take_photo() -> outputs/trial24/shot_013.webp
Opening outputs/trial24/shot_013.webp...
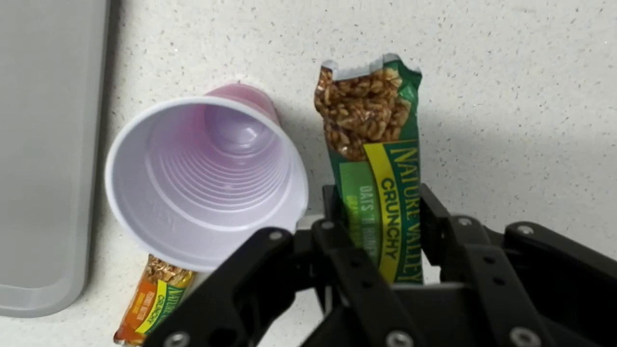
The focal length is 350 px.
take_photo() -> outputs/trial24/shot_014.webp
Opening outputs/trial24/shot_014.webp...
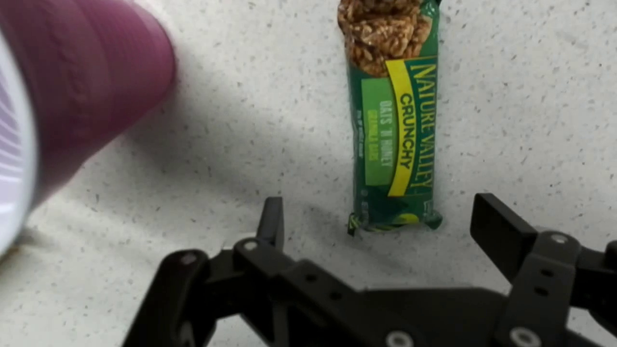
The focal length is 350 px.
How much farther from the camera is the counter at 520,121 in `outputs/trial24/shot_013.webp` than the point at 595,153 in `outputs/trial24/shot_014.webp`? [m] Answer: 0.099
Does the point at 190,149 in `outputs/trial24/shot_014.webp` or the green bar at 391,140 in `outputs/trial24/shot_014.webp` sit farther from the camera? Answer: point at 190,149 in `outputs/trial24/shot_014.webp`
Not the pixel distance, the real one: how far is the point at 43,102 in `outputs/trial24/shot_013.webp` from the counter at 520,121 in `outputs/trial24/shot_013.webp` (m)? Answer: 0.366
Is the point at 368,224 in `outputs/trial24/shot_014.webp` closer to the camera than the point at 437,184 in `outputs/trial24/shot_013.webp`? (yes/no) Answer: yes
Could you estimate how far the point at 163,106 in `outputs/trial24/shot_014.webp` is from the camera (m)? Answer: 0.186
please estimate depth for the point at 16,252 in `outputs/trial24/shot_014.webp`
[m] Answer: 0.222
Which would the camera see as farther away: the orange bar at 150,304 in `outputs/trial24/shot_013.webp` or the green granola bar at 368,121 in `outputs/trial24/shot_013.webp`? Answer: orange bar
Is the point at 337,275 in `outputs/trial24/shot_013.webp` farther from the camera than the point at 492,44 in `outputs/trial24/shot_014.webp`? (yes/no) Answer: no
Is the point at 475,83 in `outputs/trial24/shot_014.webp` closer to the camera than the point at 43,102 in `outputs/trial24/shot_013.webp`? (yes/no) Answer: yes
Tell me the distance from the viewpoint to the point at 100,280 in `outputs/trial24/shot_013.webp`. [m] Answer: 0.323
